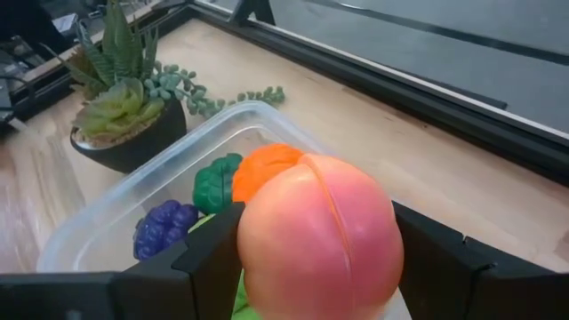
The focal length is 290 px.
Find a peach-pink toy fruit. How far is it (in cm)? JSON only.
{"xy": [321, 236], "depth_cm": 7.1}
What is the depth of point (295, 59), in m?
0.34
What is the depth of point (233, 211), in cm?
9.5
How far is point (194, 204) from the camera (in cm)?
19.3
